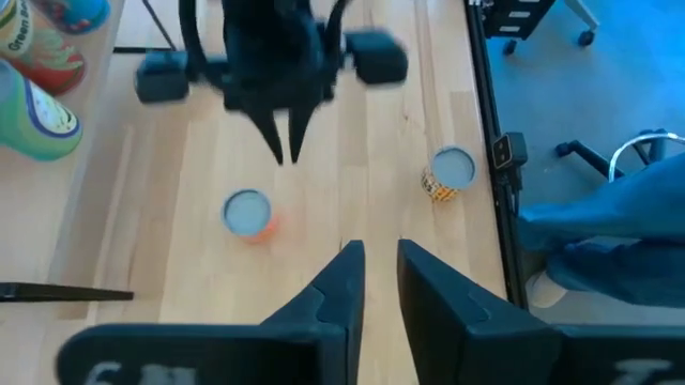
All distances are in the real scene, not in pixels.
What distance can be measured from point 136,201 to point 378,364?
0.412 meters

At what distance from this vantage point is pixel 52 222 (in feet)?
1.108

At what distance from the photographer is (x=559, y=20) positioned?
1822 mm

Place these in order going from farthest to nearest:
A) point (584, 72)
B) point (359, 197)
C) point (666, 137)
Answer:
point (584, 72) → point (666, 137) → point (359, 197)

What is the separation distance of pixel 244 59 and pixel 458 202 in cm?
40.1

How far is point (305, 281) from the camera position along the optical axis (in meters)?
0.483

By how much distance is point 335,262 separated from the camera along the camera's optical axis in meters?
0.088

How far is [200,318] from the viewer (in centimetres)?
46.1

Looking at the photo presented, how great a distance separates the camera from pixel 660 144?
1512 mm

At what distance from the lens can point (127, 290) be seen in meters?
0.465

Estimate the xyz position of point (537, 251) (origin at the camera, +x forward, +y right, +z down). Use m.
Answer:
(1.336, 0.747, 0.219)

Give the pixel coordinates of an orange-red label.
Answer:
[268, 230]

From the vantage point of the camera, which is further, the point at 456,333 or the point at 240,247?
the point at 240,247

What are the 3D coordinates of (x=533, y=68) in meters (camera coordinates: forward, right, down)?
(1.711, 0.937, -0.631)

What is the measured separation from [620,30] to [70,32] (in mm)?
2385

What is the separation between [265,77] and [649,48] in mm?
2370

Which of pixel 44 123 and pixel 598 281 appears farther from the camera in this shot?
pixel 598 281

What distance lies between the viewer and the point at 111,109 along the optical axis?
0.543 m
